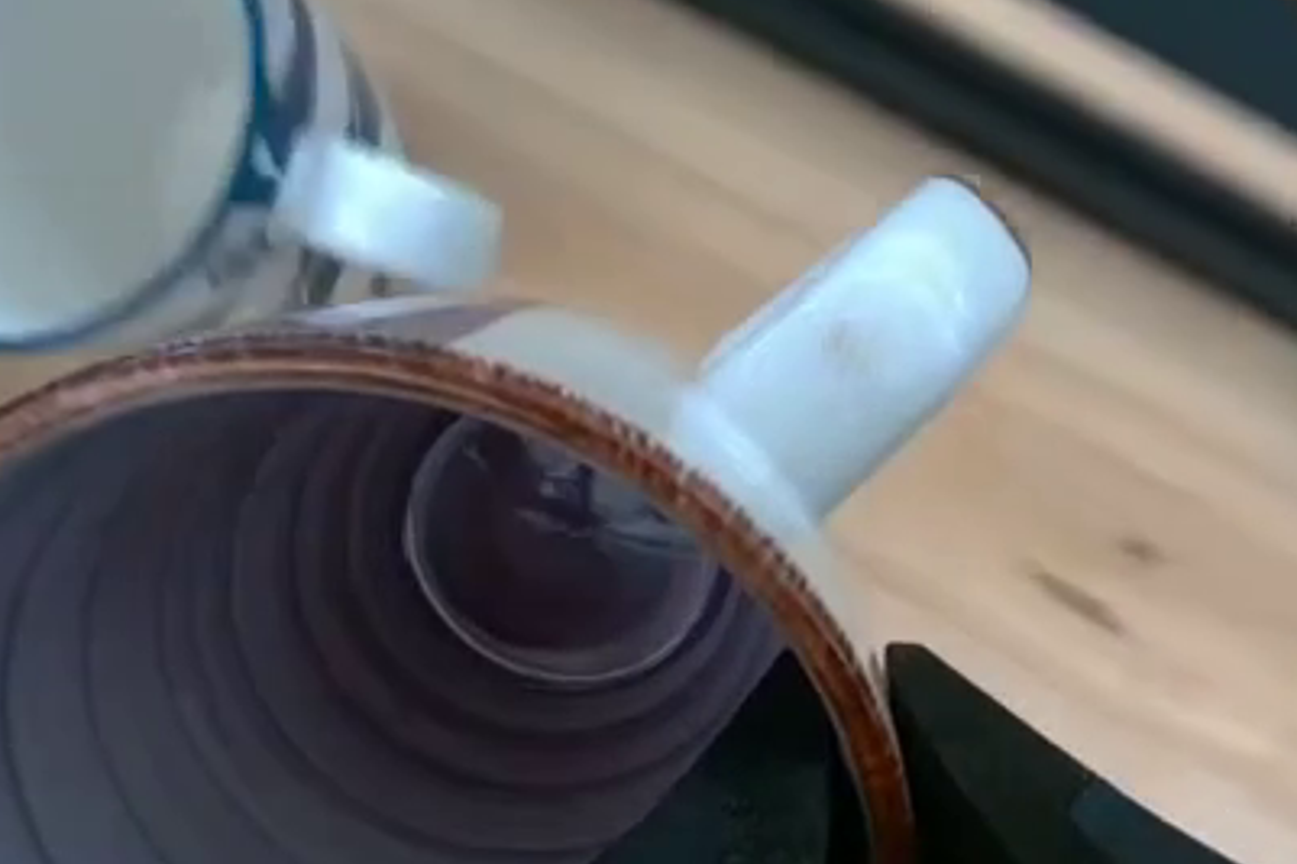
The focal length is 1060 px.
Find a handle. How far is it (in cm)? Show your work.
Position in the image: (373, 208)
Endpoints: (286, 173), (495, 261)
Size in the image = √((495 − 286)² + (261 − 173)²) = 227 px
Actual size ≈ 3.7 cm
Distance = focal length × actual size / size in the image = 1060 × 3.7 / 227 = 17.3 cm
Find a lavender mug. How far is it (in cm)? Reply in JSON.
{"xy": [179, 681], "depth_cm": 11.6}
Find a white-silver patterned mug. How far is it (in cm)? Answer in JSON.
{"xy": [72, 144], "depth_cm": 16.7}
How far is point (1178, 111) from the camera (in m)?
0.26
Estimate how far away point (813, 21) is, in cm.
25.2
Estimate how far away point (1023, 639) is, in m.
0.28
